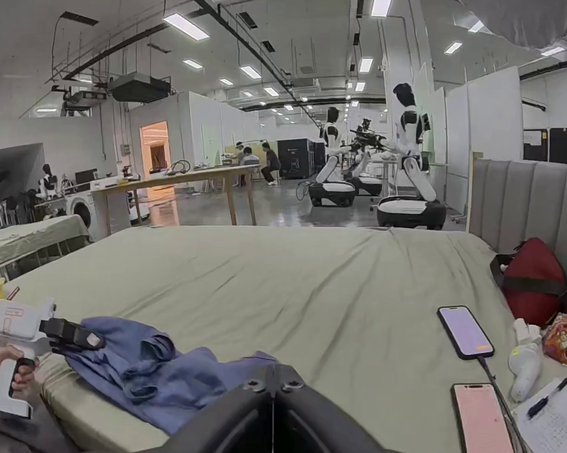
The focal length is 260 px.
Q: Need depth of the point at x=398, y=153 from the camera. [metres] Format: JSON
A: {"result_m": 2.291}
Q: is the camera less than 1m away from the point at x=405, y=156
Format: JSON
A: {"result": false}
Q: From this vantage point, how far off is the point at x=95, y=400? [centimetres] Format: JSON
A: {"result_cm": 28.8}
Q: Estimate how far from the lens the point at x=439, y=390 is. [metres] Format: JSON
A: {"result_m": 0.304}
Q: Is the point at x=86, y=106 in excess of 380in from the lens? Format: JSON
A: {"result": false}
